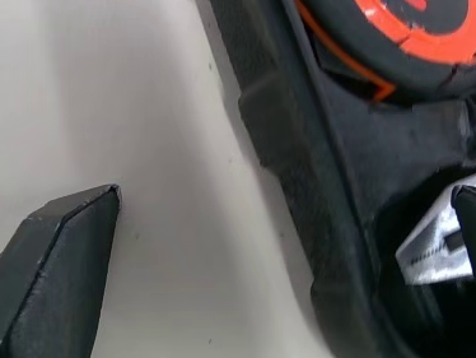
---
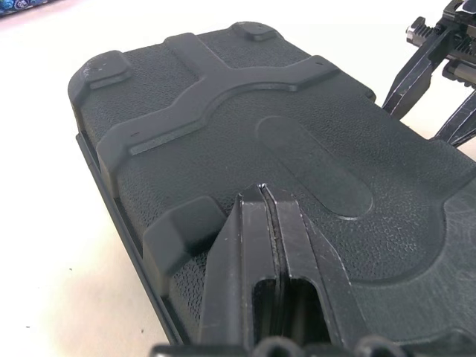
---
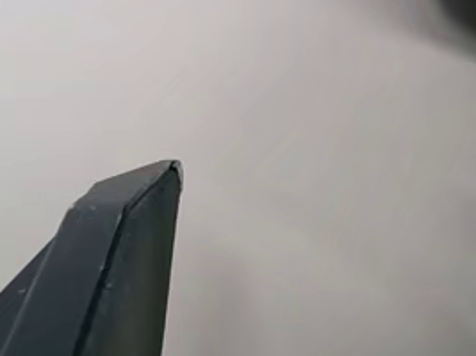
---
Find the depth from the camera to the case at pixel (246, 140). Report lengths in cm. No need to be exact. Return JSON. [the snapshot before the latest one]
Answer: {"result_cm": 13}
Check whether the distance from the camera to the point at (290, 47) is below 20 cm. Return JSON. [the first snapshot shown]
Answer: {"result": true}
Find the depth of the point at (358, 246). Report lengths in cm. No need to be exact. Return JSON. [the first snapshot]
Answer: {"result_cm": 9}
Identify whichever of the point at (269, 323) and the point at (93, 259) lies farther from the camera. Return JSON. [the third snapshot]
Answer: {"result": "point at (269, 323)"}
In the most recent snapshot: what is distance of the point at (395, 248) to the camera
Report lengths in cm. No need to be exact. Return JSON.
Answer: {"result_cm": 12}
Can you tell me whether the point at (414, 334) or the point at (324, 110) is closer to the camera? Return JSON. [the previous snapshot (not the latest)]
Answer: {"result": "point at (414, 334)"}
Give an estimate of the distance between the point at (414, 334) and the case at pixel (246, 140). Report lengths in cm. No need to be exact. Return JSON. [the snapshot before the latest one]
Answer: {"result_cm": 9}
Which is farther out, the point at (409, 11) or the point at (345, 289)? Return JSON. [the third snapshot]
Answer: {"result": "point at (409, 11)"}
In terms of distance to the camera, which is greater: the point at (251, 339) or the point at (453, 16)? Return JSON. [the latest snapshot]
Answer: {"result": "point at (453, 16)"}
